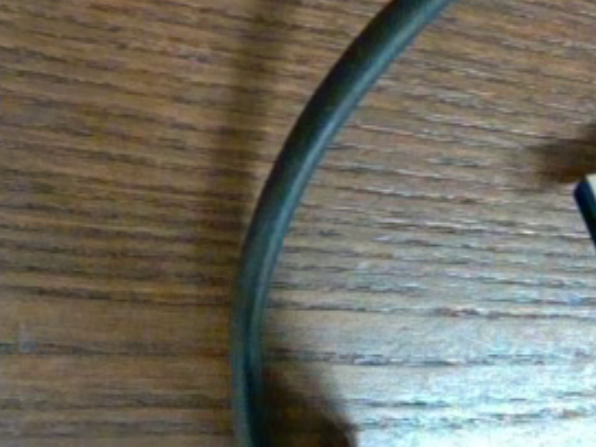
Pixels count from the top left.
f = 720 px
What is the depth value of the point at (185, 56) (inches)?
3.0 inches
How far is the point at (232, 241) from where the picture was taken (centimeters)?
8.3 centimeters
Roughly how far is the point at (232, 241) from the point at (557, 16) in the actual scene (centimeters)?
4.6 centimeters
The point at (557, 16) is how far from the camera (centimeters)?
8.3 centimeters
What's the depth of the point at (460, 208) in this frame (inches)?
3.5 inches
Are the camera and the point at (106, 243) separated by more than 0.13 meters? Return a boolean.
False
